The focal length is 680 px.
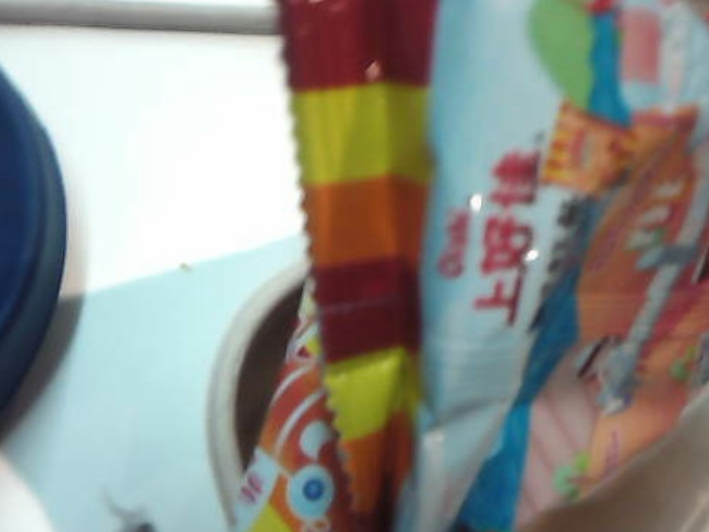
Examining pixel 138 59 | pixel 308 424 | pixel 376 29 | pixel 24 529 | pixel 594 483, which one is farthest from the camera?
pixel 138 59

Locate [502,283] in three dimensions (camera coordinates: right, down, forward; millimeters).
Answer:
(16, 2, 72)

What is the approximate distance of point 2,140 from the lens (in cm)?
14.9

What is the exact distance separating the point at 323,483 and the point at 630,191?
0.054 m

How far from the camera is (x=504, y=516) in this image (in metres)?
0.100

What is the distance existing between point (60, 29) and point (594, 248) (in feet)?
0.573

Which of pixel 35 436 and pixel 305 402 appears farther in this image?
pixel 35 436

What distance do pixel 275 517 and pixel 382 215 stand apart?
0.046 metres

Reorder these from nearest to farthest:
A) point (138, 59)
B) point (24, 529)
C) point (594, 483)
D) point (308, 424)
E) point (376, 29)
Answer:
point (376, 29) → point (308, 424) → point (594, 483) → point (24, 529) → point (138, 59)

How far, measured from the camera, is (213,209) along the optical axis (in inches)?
7.89

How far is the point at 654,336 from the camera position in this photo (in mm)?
111

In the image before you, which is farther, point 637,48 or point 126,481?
point 126,481

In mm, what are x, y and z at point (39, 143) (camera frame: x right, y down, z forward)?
(-71, -28, 156)

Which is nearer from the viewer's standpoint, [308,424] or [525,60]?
[525,60]

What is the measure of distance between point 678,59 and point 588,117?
0.020 m

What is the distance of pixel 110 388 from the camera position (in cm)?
16.7

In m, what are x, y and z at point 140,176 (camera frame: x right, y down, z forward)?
(-0.060, -0.025, 0.193)

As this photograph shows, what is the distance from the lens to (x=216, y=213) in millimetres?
200

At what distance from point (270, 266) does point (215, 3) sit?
0.094 metres

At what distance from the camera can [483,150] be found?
0.068m

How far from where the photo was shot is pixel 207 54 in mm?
221

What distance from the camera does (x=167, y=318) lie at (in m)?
0.181

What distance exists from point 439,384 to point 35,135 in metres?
0.122
